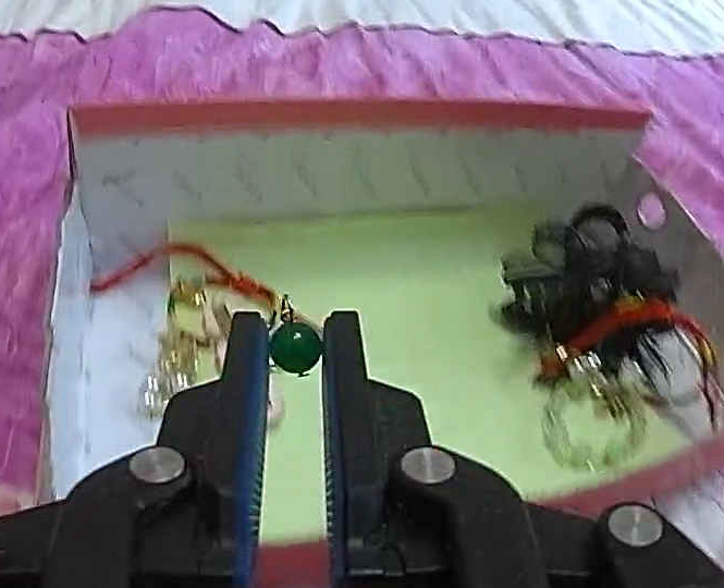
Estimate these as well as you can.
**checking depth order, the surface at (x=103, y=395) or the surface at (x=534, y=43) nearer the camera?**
The surface at (x=103, y=395) is nearer.

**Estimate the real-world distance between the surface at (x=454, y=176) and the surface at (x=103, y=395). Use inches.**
Around 7 in, point to point.

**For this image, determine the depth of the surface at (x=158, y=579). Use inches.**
Close to 3 in.

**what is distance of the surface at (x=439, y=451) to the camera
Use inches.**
Maybe 3 in.

